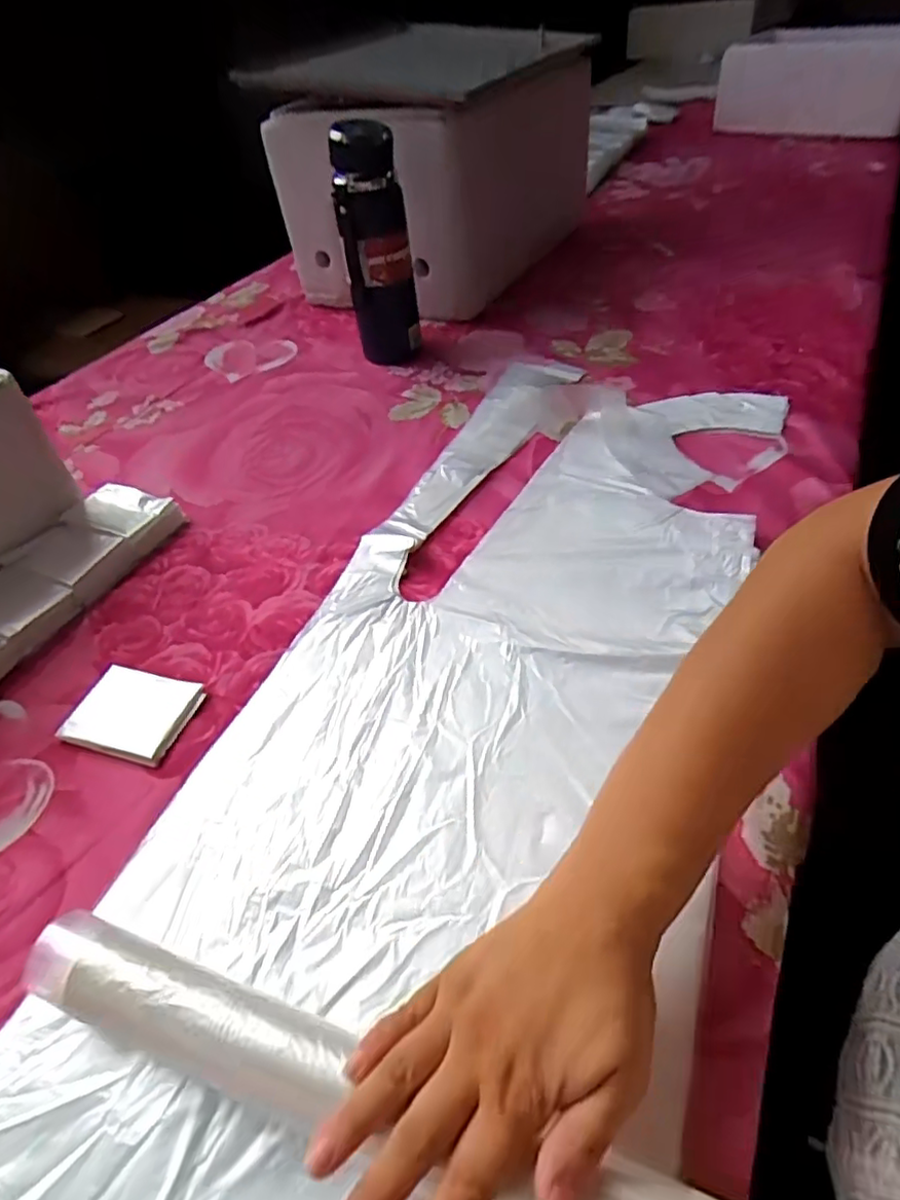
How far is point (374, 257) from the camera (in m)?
0.703
